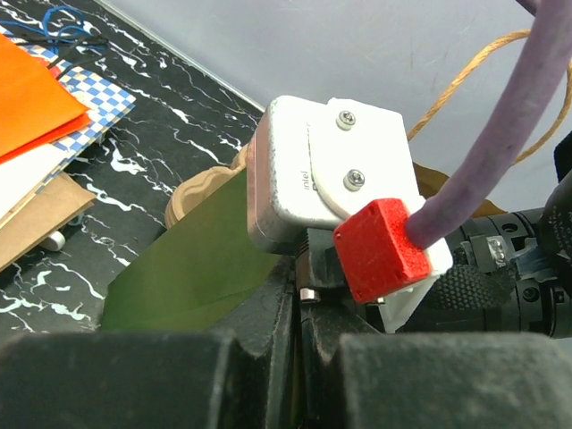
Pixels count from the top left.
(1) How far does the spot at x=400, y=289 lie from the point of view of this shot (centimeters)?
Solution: 8 centimeters
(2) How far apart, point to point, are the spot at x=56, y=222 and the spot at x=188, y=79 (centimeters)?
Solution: 33 centimeters
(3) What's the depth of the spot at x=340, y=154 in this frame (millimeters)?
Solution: 103 millimeters
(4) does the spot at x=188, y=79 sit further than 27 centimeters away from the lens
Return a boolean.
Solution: True
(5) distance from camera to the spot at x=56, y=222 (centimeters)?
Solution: 36 centimeters
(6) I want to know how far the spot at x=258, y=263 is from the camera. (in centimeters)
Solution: 16 centimeters
